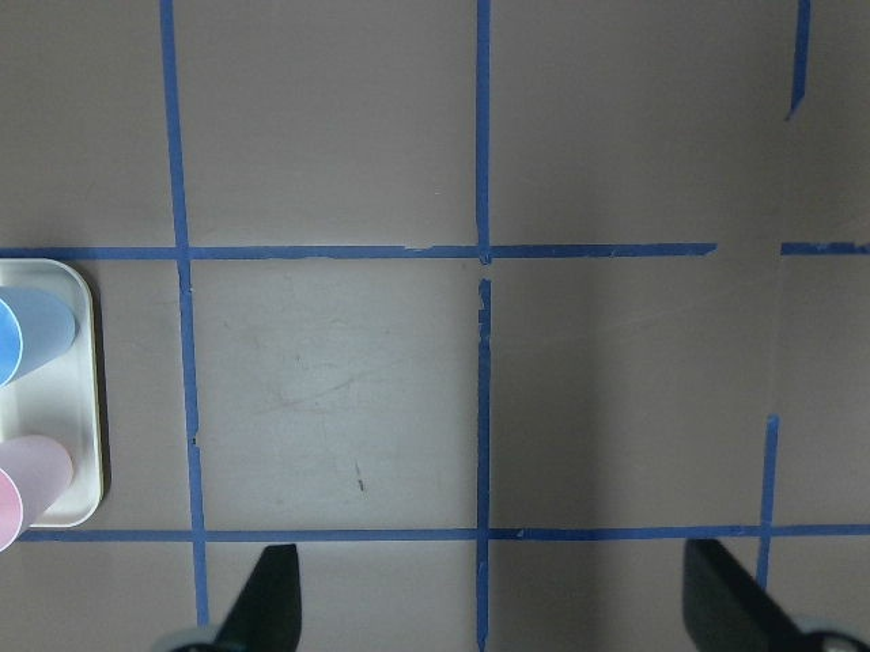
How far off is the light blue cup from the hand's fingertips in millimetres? 416 millimeters.
